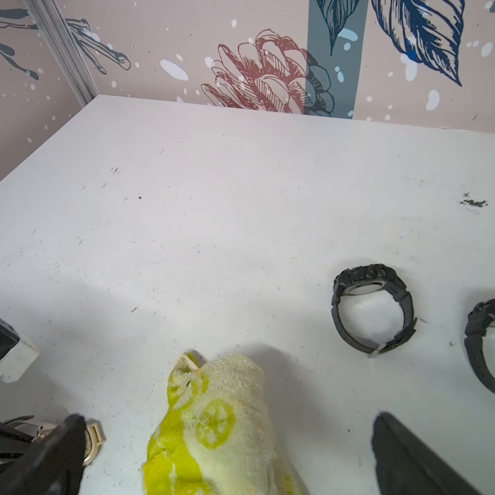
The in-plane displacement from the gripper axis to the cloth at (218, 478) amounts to 8 mm left and 115 mm down.
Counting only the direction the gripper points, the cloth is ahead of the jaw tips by 50 mm.
